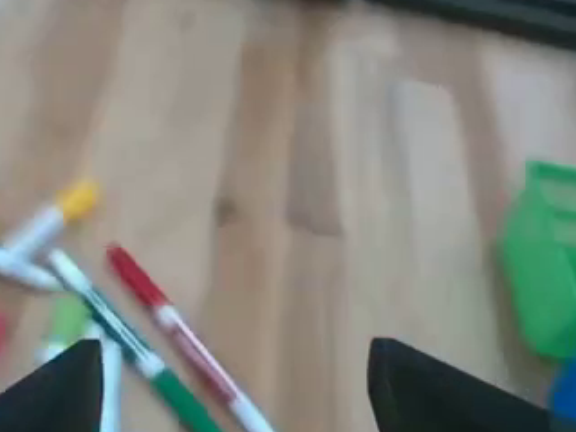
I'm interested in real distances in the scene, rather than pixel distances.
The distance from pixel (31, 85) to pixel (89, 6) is 11.3cm.
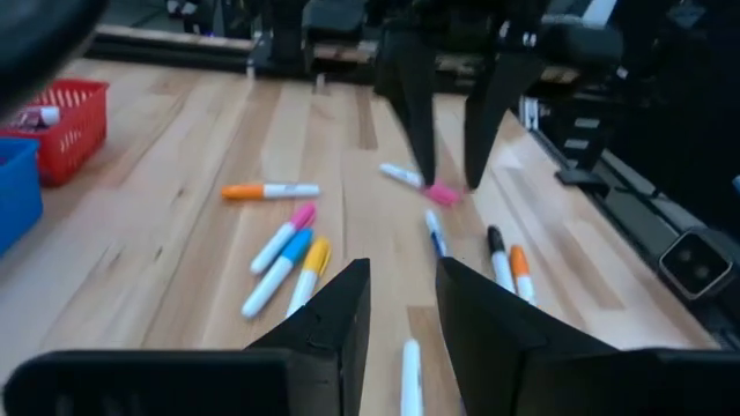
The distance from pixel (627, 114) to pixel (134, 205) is 77.0cm.
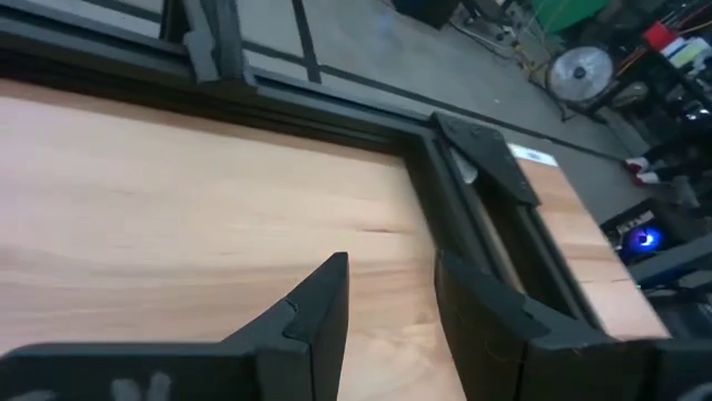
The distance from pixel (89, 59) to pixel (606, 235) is 211.0cm.
